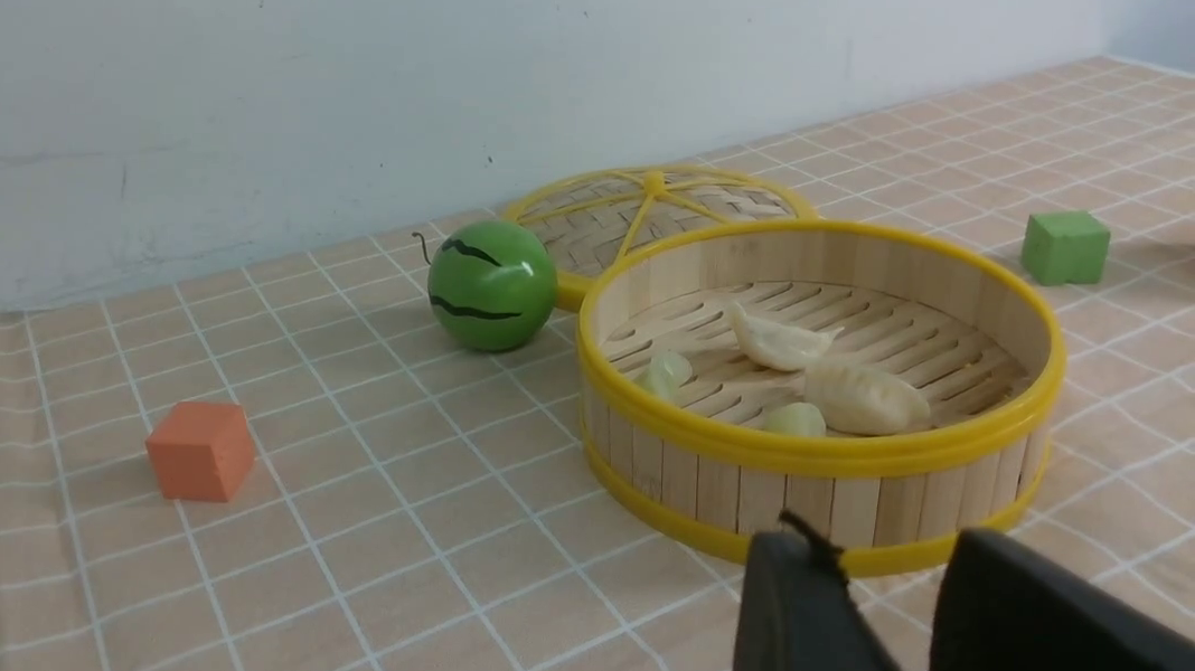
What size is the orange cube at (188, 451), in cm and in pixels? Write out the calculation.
Physical size ≈ 5.2 cm
Edges: (147, 451), (254, 451)
Apparent size = 254 - 147 = 107 px
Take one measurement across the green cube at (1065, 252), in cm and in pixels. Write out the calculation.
Physical size ≈ 4.3 cm
Edges: (1063, 212), (1067, 282)
Apparent size = sqrt((1067 - 1063)^2 + (282 - 212)^2) = 70 px
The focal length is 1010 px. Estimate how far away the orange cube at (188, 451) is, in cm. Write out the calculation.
Depth = focal length * physical size / apparent size = 1010 * 5.2 / 107 = 49.1 cm
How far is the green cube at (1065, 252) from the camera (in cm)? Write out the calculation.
Depth = focal length * physical size / apparent size = 1010 * 4.3 / 70 = 62.0 cm
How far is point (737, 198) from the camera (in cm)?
69.4
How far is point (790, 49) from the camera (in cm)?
85.1
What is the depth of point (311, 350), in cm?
62.1
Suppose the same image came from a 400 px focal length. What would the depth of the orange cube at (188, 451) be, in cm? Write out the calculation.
Depth = focal length * physical size / apparent size = 400 * 5.2 / 107 = 19.4 cm
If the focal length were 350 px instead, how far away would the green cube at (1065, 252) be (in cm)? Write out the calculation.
Depth = focal length * physical size / apparent size = 350 * 4.3 / 70 = 21.5 cm
